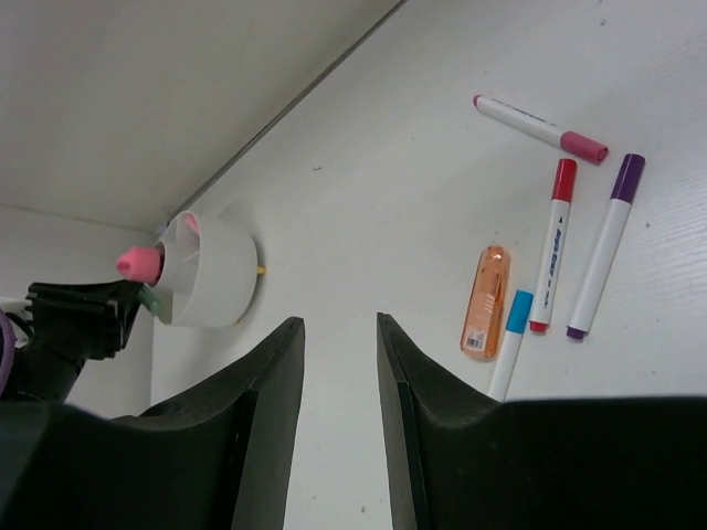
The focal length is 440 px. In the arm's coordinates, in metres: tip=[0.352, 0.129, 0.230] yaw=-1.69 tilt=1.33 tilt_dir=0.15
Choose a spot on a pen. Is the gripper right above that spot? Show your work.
Pen: pixel (632, 168)
Where the gripper would land: (580, 367)
Offset right in the image ≈ 0.057 m
Offset up in the image ≈ 0.117 m
Image right, in the arm's axes = (cos(yaw), sin(yaw)) = (cos(-1.69), sin(-1.69)) = (-0.119, -0.993)
Image up, in the arm's axes = (-sin(yaw), cos(yaw)) = (0.993, -0.119)
Move = offset right * image right + offset up * image up = 0.057 * (-0.119, -0.993) + 0.117 * (0.993, -0.119) = (0.109, -0.071) m
Target = tip + move = (0.352, 0.129) + (0.109, -0.071) = (0.461, 0.058) m
Distance to move = sqrt(0.109^2 + (-0.071)^2) = 0.130 m
Lined up (within 0.02 m)? 0.130 >= 0.02, so no
